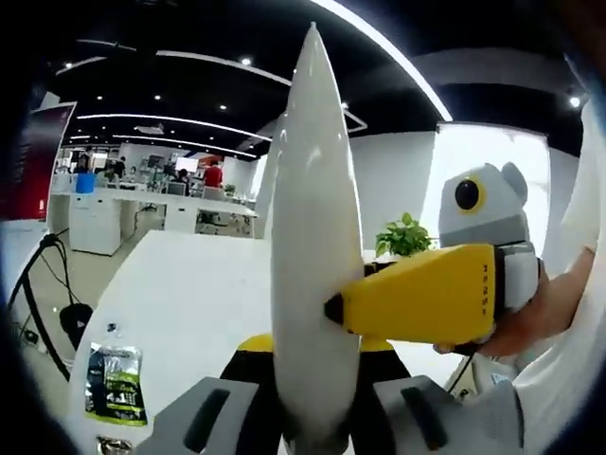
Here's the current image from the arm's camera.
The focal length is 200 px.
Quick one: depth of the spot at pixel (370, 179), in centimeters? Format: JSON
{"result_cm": 297.5}
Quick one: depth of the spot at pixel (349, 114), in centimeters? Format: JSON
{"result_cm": 267.1}
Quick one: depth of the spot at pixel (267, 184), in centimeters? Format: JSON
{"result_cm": 296.0}
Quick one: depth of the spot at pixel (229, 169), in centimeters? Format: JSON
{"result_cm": 475.1}
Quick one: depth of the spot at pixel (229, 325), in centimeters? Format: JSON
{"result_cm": 36.4}
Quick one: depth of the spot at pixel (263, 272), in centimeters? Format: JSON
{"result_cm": 69.6}
